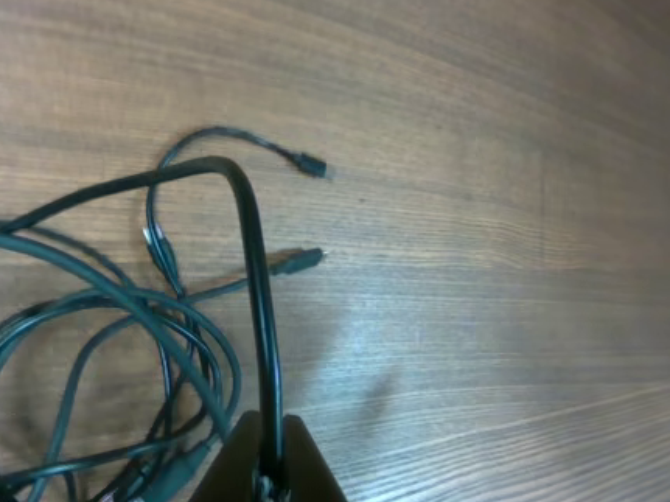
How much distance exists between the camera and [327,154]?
31.0 centimetres

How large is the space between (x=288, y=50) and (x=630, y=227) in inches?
16.27

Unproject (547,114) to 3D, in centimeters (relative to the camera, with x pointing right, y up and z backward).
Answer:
(18.4, 11.9, -46.3)

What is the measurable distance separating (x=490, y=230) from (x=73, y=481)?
324 mm

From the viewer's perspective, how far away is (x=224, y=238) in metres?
0.26

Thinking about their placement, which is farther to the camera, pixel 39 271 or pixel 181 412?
pixel 181 412

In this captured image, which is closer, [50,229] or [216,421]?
[50,229]

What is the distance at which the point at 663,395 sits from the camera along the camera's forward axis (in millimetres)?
559

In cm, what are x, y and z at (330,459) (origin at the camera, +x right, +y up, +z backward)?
(-0.3, -12.3, -29.5)

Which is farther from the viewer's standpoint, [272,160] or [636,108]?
[636,108]

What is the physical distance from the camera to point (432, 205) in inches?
14.35

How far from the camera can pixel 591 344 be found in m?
0.48

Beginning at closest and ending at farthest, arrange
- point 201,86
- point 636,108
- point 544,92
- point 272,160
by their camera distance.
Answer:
1. point 201,86
2. point 272,160
3. point 544,92
4. point 636,108

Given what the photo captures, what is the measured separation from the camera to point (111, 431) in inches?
8.69

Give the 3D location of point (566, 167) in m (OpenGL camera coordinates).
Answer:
(0.204, 0.075, -0.475)

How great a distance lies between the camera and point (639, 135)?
0.57 meters

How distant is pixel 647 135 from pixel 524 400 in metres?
0.34

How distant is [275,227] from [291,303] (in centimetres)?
4.4

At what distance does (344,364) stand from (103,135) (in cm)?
18.5

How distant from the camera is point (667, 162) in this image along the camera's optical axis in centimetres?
60.5

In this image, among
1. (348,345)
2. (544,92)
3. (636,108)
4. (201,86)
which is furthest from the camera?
(636,108)

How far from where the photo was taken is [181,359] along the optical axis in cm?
23.5

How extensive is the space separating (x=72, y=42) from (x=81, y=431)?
17.9 cm
